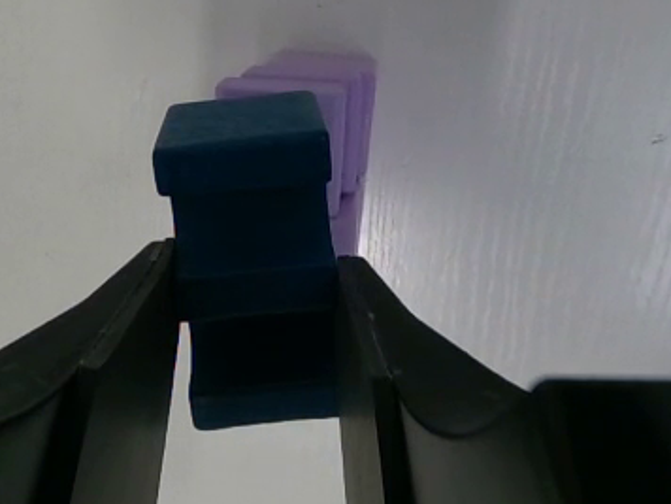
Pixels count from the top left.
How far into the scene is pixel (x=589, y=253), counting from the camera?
~0.240m
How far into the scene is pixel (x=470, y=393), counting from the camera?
~0.080m
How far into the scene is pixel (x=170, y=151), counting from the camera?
~0.123m
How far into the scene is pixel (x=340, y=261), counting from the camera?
~0.137m
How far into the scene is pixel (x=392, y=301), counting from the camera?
~0.115m
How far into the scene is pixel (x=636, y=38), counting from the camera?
~0.213m
